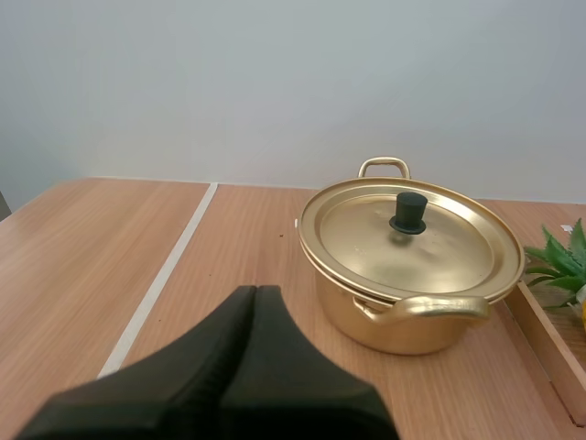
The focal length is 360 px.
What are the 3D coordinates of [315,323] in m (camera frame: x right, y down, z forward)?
(0.015, 0.088, 0.291)

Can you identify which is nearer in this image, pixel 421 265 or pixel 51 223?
pixel 421 265

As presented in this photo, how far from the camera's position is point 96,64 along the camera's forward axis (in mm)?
422

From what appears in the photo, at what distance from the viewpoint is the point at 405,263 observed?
245 mm

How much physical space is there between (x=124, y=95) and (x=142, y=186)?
4.70 inches

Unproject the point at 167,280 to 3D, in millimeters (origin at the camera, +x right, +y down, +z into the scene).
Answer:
(-120, 61, 328)

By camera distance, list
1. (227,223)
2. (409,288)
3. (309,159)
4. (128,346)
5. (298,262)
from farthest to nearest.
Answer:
(309,159) → (227,223) → (298,262) → (128,346) → (409,288)

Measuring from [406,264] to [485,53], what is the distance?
0.290 m

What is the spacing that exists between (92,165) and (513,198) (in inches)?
22.87

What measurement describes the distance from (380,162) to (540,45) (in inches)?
8.80

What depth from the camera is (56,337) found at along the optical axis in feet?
0.888

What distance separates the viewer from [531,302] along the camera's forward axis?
28.4cm

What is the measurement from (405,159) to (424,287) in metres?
0.272

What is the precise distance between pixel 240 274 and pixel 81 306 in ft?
0.445

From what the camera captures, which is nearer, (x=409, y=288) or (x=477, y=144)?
(x=409, y=288)

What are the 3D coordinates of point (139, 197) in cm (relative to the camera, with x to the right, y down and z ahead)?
(-20.5, -2.2, 46.3)

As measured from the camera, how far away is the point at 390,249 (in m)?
0.256

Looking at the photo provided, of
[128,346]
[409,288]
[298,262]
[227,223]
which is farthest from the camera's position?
[227,223]

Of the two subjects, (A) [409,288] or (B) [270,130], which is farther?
(B) [270,130]

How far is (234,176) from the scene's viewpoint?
49.4 cm

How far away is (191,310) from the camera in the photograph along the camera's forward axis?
0.981ft

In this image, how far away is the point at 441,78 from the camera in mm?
408

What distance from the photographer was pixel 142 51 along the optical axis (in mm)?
412
